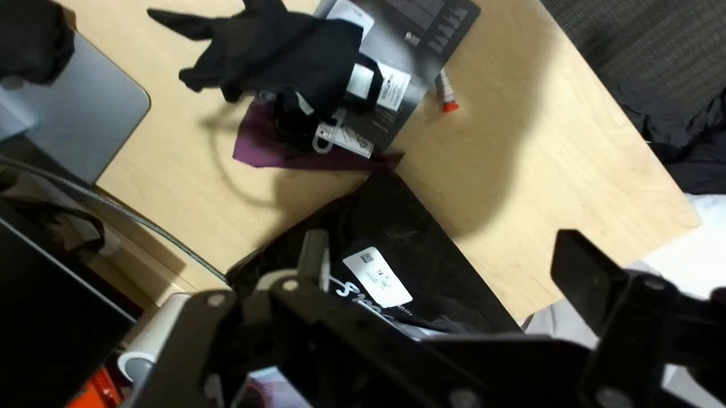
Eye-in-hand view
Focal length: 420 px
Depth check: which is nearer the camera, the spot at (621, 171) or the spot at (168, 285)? the spot at (621, 171)
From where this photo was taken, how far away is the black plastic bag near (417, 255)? 486mm or so.
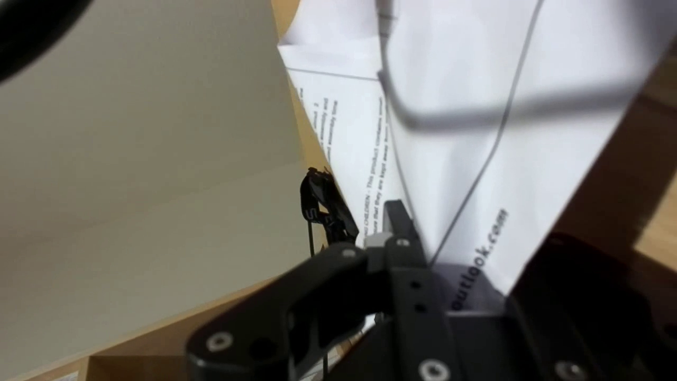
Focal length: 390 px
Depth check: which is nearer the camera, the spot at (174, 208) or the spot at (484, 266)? the spot at (484, 266)
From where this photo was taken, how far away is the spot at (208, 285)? 1269mm or so.
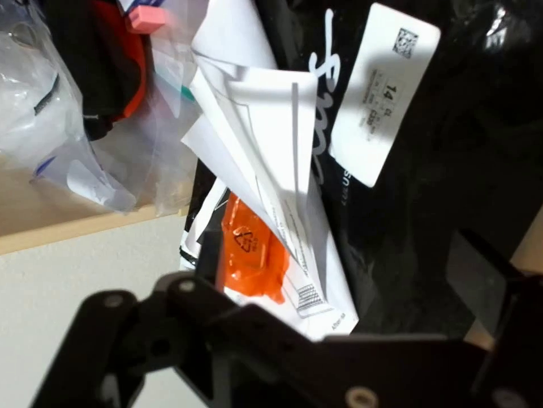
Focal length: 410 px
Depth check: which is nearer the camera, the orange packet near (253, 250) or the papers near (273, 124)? the papers
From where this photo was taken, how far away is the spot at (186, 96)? 422mm or so.
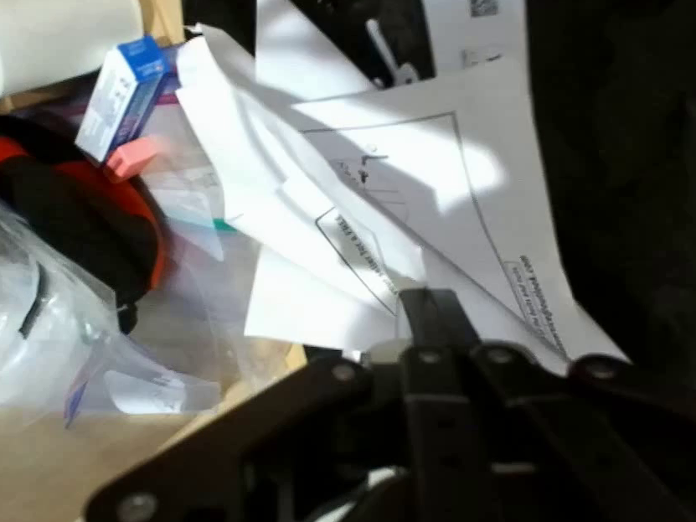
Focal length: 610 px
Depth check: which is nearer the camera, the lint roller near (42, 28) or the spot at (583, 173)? the spot at (583, 173)
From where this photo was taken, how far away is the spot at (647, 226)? 283mm or so.
